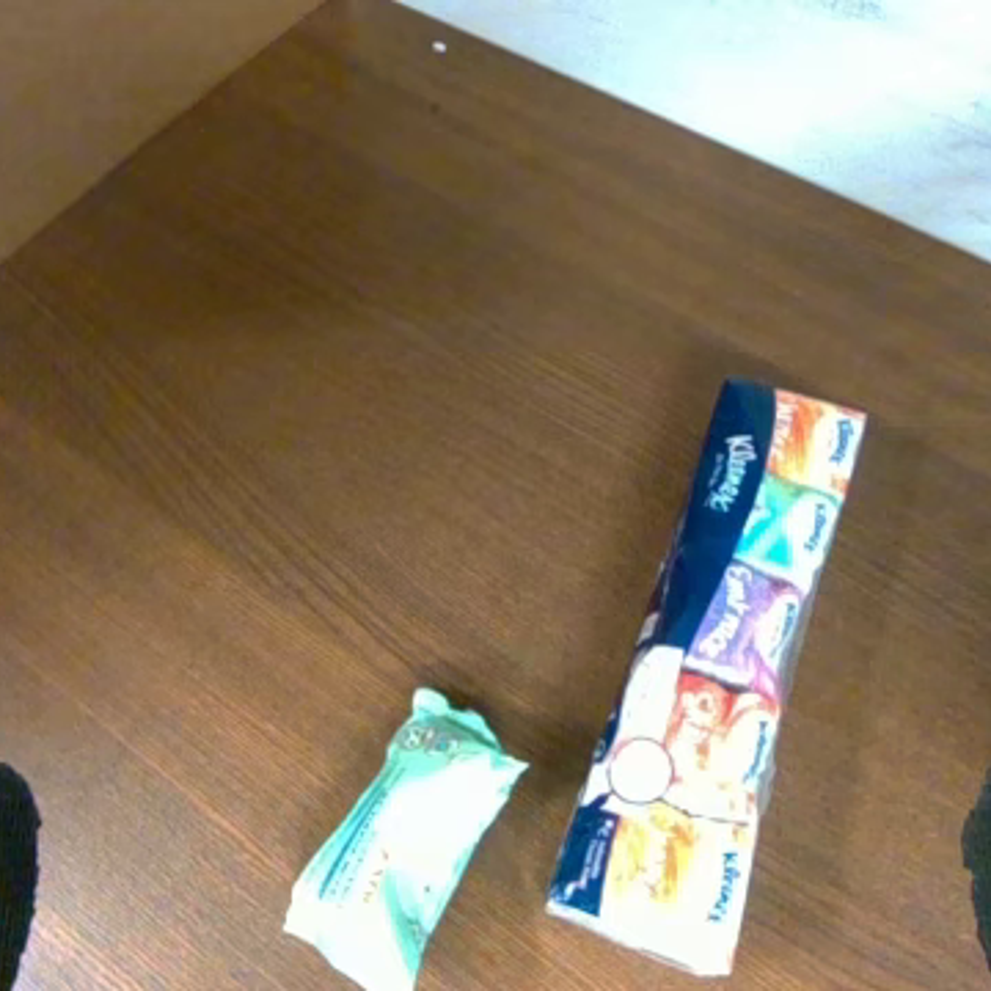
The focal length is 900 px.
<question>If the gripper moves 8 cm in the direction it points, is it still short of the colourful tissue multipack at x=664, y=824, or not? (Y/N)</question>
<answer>Y.</answer>
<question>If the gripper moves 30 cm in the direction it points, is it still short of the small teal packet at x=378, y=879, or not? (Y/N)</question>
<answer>N.</answer>
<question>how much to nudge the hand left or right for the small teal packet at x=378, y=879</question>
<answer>6.3 cm left.</answer>
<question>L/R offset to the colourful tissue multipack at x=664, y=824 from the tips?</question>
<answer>5.2 cm right.</answer>
